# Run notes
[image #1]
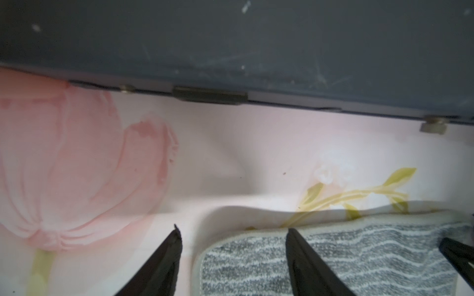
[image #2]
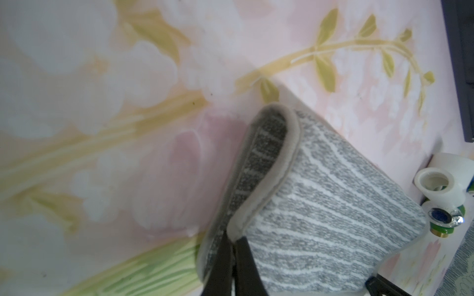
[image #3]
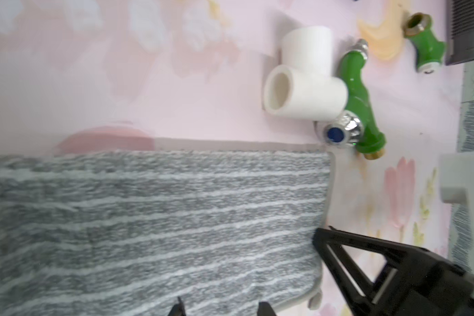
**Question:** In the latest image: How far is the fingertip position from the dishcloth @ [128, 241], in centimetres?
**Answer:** Straight-line range from the fingertips to the dishcloth @ [128, 241]: 6.8 centimetres.

